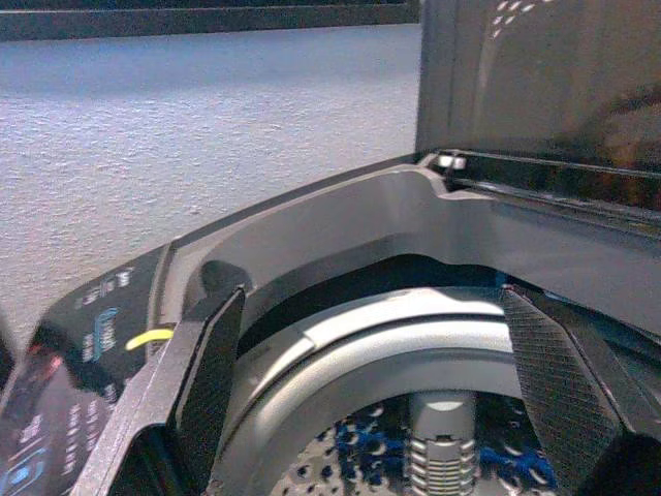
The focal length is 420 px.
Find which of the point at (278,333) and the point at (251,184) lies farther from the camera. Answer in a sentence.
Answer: It would be the point at (251,184).
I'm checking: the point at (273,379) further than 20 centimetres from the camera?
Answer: yes
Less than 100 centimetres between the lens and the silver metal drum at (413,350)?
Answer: yes
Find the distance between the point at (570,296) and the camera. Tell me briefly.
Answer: Estimated at 32.9 centimetres.
